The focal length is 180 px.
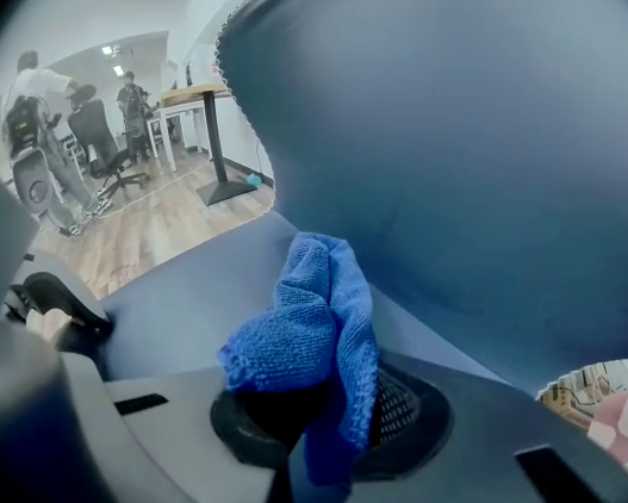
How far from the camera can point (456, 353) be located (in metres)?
0.105

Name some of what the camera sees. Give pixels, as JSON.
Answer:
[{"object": "cloth", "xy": [308, 331]}]

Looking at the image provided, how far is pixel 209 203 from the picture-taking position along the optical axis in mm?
1094

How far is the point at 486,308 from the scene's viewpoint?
84 millimetres

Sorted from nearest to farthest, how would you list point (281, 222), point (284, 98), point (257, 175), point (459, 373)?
point (459, 373) → point (284, 98) → point (281, 222) → point (257, 175)

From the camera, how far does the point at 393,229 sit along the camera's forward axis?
0.121 meters

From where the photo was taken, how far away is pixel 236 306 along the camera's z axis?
0.147 meters

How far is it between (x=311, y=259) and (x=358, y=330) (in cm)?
5.1

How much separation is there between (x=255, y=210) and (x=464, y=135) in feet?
3.593

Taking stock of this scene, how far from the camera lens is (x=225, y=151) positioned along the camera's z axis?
1660mm

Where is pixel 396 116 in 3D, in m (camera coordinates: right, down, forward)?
(0.046, -0.081, 0.085)

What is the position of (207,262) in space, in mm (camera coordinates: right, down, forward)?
(-116, 12, 185)

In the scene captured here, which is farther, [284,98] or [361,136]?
[284,98]

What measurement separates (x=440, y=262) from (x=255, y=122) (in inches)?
8.73

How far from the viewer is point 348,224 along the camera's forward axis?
15.4 cm

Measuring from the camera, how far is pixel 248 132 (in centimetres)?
120.2

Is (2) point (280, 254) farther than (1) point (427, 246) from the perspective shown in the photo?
Yes
